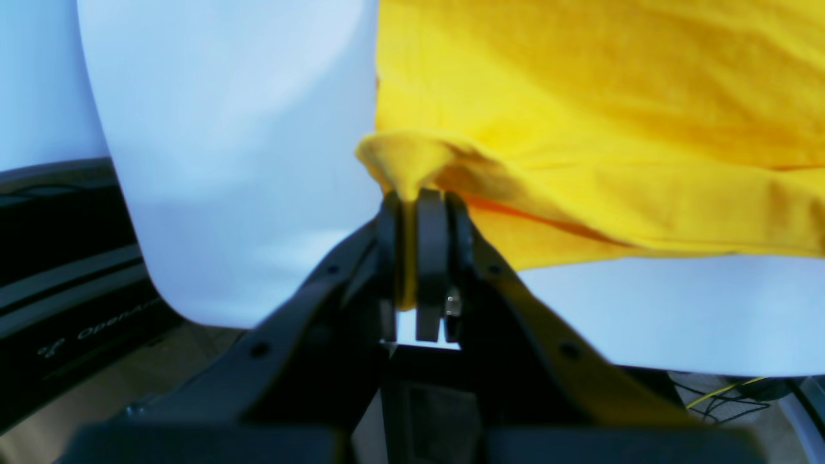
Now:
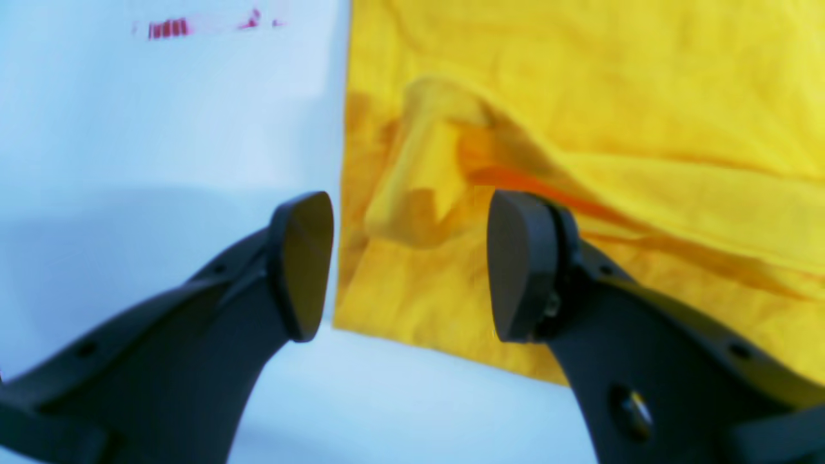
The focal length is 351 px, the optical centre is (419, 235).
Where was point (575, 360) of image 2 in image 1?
on the gripper
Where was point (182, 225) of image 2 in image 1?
out of view
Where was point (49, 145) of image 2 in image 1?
out of view
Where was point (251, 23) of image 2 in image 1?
out of view
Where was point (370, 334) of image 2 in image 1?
out of view
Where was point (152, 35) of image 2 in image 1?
out of view
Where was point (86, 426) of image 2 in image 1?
on the gripper
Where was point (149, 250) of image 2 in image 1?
out of view
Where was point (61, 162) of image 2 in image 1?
out of view
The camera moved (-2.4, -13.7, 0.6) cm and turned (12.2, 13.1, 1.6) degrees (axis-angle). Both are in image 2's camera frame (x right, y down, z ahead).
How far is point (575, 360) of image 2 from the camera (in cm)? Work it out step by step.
Same point in image 1: it moves with the camera, so can't triangulate
Estimated depth ≈ 8.2 cm
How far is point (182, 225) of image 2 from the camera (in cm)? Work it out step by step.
Same point in image 1: out of view, so can't triangulate
Estimated depth ≈ 17.7 cm
